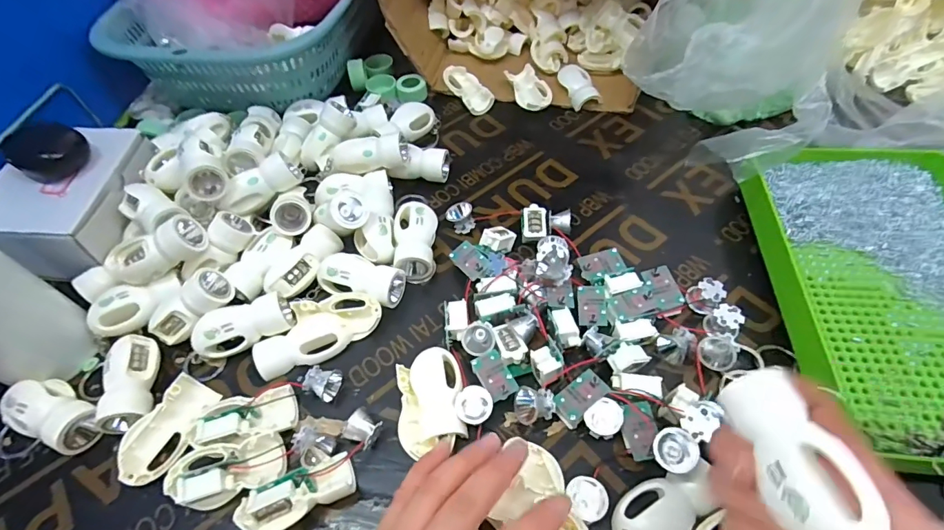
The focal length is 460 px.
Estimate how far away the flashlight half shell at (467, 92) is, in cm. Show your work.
Opposite edges: (447, 66), (488, 110)
True size ≈ 6.5 cm
Apparent size = √((488 − 447)² + (110 − 66)²) = 60 px
Depth = focal length × true size ÷ apparent size = 460 × 6.5 ÷ 60 = 49.8 cm
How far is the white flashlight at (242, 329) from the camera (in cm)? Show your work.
Opposite edges: (190, 343), (291, 309)
True size ≈ 7.5 cm
Apparent size = √((291 − 190)² + (343 − 309)²) = 107 px
Depth = focal length × true size ÷ apparent size = 460 × 7.5 ÷ 107 = 32.2 cm
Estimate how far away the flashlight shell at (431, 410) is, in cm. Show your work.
Opposite edges: (421, 352), (430, 451)
True size ≈ 6.6 cm
Apparent size = √((430 − 421)² + (451 − 352)²) = 99 px
Depth = focal length × true size ÷ apparent size = 460 × 6.6 ÷ 99 = 30.7 cm
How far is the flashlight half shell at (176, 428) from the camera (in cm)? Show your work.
Opposite edges: (205, 385), (120, 481)
True size ≈ 8.3 cm
Apparent size = √((205 − 120)² + (481 − 385)²) = 128 px
Depth = focal length × true size ÷ apparent size = 460 × 8.3 ÷ 128 = 29.8 cm
